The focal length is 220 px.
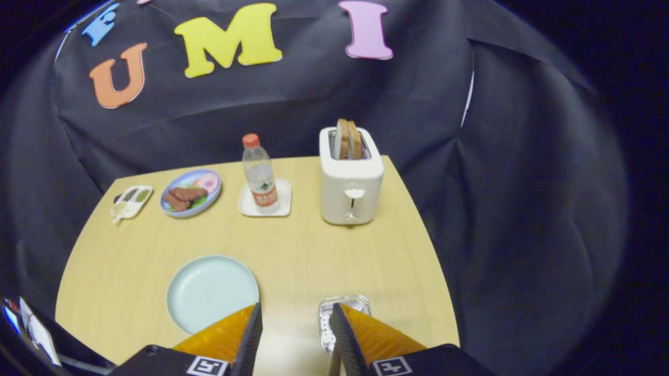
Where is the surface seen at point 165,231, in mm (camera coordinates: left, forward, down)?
(456, 461, 125)

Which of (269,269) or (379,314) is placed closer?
(379,314)

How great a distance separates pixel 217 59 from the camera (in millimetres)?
521

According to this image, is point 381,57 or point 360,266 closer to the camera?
point 360,266

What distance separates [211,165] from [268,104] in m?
0.366

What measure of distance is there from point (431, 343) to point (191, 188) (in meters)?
0.770

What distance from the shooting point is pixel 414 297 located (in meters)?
0.363

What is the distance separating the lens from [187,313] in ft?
0.957

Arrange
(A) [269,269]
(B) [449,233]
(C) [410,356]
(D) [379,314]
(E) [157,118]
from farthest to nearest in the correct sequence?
(B) [449,233] > (E) [157,118] > (A) [269,269] > (D) [379,314] > (C) [410,356]

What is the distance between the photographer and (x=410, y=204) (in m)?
0.575

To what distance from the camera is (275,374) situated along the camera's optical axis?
225 mm

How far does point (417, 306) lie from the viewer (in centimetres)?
34.6

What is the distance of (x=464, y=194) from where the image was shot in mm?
791

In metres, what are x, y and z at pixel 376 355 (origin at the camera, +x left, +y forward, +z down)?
(-0.024, 0.070, 0.085)

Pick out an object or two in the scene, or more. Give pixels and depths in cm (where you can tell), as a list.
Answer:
- table (294,249): 45.4 cm
- light green plate (212,294): 34.1 cm
- white toaster (349,178): 40.7 cm
- small white tray (131,202): 50.8 cm
- wire cutlery holder (324,327)
- brown wooden handle (334,366)

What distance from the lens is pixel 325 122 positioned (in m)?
0.751

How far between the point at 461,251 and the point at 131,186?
4.618 ft

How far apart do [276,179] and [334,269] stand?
358mm
